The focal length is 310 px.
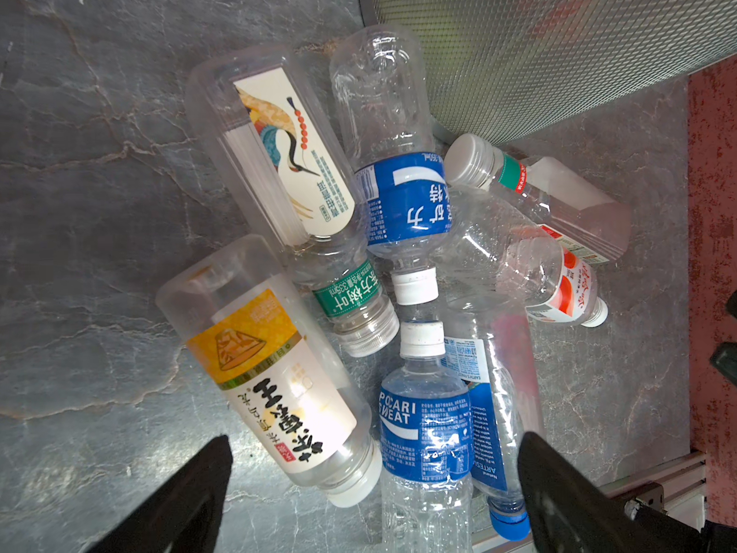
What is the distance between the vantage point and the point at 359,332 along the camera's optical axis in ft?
0.616

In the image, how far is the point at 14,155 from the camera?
150 millimetres

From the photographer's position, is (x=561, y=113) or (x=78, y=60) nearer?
(x=78, y=60)

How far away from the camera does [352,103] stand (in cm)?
19.2

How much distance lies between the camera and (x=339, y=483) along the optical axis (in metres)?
0.174

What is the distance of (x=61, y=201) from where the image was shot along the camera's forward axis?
0.517 ft

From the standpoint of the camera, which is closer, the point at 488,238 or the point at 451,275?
the point at 488,238

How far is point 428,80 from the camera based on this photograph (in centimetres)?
23.1

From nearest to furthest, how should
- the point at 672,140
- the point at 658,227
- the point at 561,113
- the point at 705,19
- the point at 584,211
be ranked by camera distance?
the point at 705,19 → the point at 561,113 → the point at 584,211 → the point at 658,227 → the point at 672,140

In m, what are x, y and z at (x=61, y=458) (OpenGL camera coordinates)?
(-0.149, -0.082, -0.154)

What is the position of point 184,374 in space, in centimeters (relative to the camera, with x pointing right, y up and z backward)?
(-10.5, -5.2, -18.0)

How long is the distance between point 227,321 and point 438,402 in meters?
0.130

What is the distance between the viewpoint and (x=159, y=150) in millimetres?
178

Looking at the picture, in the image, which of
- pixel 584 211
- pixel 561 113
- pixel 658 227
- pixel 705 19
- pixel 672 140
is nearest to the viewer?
pixel 705 19

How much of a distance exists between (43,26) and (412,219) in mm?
208

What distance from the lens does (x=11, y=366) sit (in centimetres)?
14.8

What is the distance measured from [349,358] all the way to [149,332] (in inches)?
4.87

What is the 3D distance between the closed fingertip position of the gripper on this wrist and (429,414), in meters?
0.106

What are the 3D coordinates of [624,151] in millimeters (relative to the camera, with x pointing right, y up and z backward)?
(387, 176, -458)

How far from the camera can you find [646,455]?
17.76 inches

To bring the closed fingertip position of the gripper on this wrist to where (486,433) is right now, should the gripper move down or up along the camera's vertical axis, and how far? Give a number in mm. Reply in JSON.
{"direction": "down", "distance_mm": 55}

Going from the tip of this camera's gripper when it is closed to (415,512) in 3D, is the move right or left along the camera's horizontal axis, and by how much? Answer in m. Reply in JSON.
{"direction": "right", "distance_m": 0.028}

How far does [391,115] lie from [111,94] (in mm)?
152

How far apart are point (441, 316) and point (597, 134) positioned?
0.381 m

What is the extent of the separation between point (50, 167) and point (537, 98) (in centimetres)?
28.5

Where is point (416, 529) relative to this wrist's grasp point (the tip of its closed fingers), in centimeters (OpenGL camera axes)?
(2.9, -9.5, -9.7)

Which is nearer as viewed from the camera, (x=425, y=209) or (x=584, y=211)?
(x=425, y=209)
